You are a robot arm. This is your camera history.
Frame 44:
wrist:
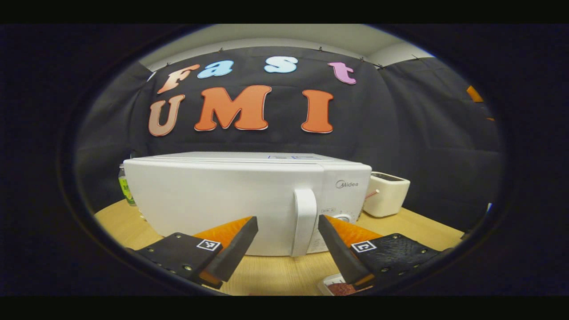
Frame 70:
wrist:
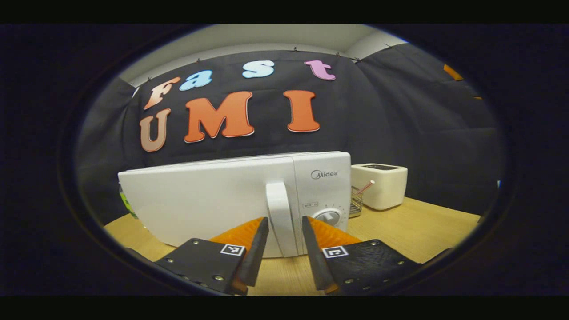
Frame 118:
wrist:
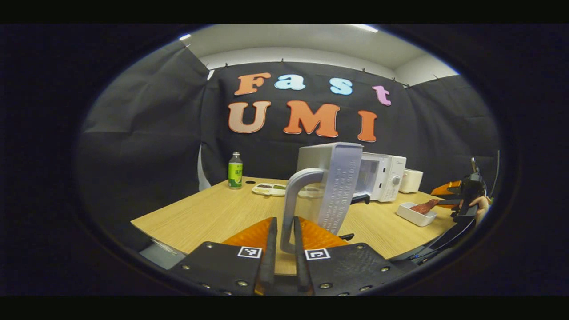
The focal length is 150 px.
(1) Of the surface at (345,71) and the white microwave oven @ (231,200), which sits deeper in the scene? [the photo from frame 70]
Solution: surface at (345,71)
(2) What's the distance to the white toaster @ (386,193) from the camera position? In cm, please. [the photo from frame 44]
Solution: 30.2
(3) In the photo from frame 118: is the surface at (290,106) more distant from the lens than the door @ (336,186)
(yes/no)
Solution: yes
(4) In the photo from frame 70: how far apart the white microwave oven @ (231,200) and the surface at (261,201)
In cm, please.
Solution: 3.6
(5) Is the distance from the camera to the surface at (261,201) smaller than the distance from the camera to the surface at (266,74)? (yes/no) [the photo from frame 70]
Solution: yes
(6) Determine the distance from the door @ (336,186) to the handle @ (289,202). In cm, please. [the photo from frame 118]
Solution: 5.2
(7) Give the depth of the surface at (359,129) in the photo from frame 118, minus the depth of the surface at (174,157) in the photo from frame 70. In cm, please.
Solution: 29.3
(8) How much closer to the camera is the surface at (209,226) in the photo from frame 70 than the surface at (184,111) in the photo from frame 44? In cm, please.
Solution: 44.8
